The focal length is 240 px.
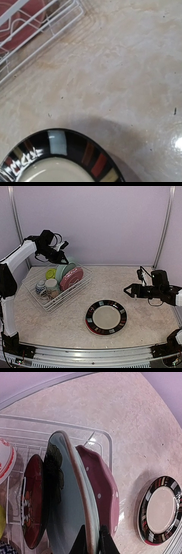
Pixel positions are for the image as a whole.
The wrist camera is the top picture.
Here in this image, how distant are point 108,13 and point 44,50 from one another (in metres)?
0.133

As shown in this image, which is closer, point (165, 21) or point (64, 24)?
point (165, 21)

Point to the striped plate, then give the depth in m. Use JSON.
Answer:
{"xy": [57, 175], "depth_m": 0.271}

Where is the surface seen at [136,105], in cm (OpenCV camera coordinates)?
(5.4, 1.7, 27.9)

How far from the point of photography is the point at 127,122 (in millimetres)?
277

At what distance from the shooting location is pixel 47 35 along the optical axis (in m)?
0.431

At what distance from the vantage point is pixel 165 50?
0.942 feet

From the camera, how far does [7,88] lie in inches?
17.08

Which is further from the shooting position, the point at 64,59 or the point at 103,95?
the point at 64,59

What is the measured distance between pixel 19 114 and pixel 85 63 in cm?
14.0

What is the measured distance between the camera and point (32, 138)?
291mm

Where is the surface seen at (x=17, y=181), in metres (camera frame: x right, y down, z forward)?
(-0.098, 0.120, 0.296)

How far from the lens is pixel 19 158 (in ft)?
0.981

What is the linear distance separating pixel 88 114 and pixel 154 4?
183 millimetres

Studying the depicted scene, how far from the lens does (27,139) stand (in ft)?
0.967

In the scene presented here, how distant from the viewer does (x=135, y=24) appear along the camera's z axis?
33.0 cm

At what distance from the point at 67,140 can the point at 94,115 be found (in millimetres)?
57
